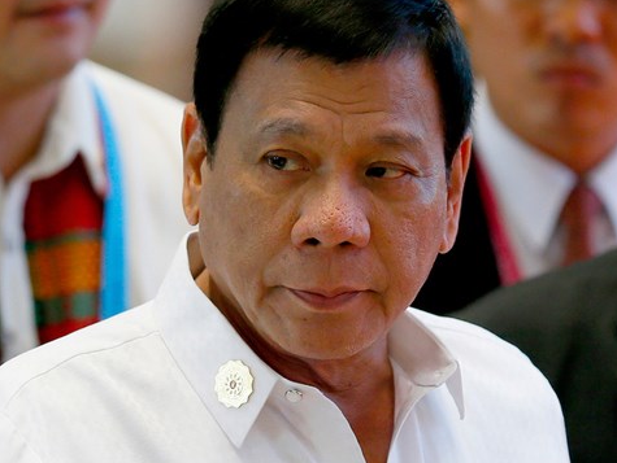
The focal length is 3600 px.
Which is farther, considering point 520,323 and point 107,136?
point 107,136

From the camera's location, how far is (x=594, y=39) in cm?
790

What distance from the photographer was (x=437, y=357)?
4735mm

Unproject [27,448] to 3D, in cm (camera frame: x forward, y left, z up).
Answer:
(410, 32, -25)

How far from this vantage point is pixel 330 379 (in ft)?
15.2

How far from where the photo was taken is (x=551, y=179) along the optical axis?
8.14 metres

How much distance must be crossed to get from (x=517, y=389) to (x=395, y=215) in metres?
0.73

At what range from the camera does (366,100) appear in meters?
4.22

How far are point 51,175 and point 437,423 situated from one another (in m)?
2.44

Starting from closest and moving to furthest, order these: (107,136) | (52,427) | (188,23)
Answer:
1. (52,427)
2. (107,136)
3. (188,23)

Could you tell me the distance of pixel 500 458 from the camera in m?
4.79

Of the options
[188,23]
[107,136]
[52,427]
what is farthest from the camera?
[188,23]

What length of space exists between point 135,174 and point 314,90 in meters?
3.04

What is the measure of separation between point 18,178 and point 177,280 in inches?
93.7

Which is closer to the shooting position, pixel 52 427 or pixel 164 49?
pixel 52 427

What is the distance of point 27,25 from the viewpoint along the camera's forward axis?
6694mm

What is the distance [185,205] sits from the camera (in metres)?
4.61

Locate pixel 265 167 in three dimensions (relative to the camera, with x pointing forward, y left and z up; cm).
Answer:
(426, 5, 8)

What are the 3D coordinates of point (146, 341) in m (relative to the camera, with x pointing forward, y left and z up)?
(4.46, 0.20, -0.14)

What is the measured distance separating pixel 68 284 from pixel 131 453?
2.66 meters

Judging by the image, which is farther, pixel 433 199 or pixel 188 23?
pixel 188 23

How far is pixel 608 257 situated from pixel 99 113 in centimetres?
146

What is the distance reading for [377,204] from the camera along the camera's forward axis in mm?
4290
